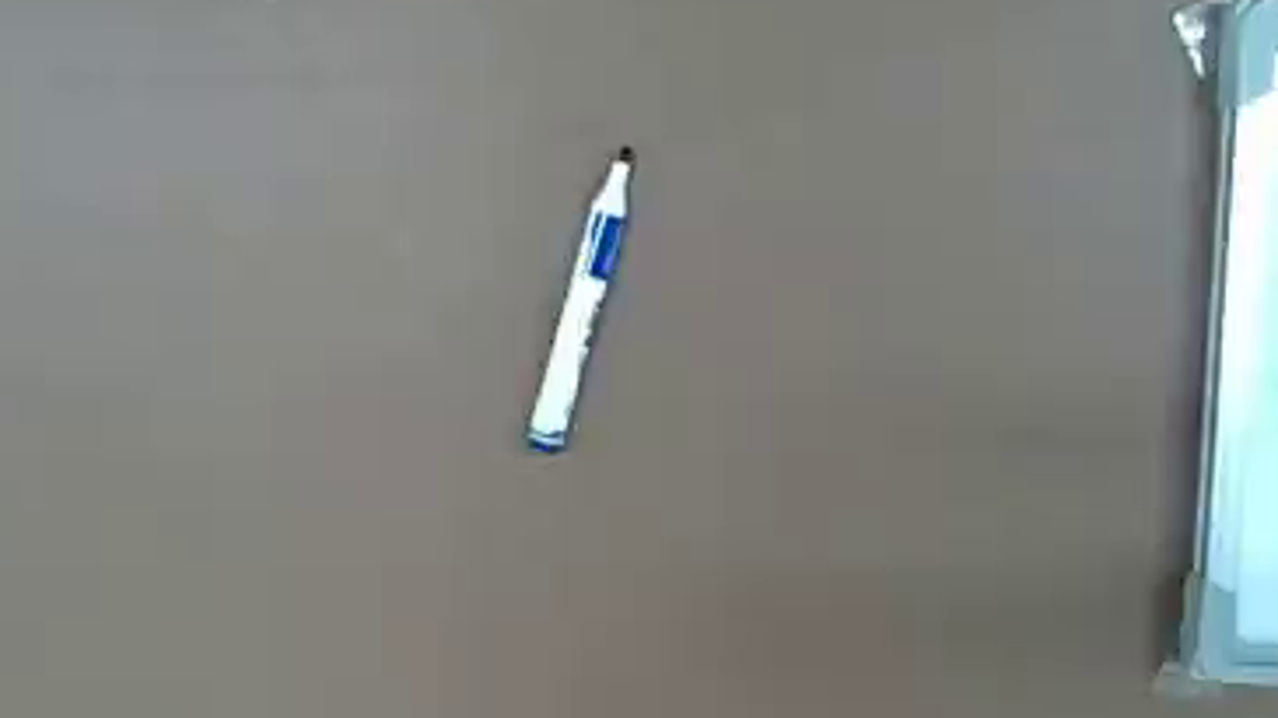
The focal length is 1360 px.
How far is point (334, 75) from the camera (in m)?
0.596
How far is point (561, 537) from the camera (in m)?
0.614
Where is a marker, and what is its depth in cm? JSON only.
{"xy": [579, 306], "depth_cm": 59.4}
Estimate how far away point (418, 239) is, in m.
0.602
